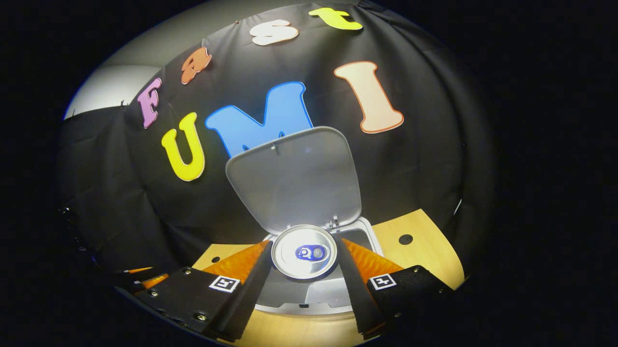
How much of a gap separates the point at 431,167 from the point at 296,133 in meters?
0.585

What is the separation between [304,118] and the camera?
1.468 feet

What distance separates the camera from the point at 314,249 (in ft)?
0.406

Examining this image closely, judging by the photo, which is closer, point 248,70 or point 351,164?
point 351,164

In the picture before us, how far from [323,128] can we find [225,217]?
24.10 inches

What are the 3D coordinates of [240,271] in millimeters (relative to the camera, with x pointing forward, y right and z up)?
(83, -47, -75)

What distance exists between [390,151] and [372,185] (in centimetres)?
15.5

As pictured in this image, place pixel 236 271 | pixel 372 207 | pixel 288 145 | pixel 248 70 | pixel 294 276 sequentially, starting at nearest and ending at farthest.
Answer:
pixel 236 271 → pixel 294 276 → pixel 288 145 → pixel 248 70 → pixel 372 207

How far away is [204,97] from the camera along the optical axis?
42.2cm

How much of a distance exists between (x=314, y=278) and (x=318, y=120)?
45.8cm

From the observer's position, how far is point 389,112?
1.410ft

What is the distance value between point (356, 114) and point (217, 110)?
47.7cm

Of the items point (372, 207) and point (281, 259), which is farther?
point (372, 207)

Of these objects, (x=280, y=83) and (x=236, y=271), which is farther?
(x=280, y=83)

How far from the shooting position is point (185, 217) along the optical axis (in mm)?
597

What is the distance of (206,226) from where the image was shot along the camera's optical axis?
0.619 metres

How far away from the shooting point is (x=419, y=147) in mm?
459

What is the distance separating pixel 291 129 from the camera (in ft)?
1.501

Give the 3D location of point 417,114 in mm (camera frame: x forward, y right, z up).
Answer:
(422, 413, 265)

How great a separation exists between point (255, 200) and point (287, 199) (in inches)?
2.25

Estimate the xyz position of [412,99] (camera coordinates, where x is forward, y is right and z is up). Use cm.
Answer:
(40.5, 39.2, 33.3)

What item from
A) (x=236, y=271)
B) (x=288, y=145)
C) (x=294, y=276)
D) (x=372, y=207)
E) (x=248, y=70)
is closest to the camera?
(x=236, y=271)

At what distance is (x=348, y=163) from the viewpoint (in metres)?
0.214
